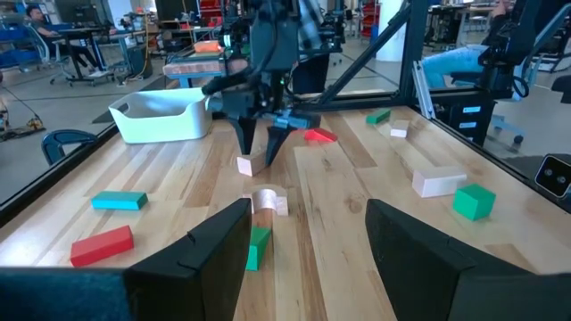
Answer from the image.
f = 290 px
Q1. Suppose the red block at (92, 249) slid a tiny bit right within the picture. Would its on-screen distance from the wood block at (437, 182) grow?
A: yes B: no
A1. B

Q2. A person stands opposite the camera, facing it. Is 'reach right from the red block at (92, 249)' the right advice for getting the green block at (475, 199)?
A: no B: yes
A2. A

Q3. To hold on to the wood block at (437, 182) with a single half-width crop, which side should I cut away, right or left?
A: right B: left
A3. B

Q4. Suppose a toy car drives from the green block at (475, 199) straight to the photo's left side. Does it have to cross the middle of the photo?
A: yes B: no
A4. A

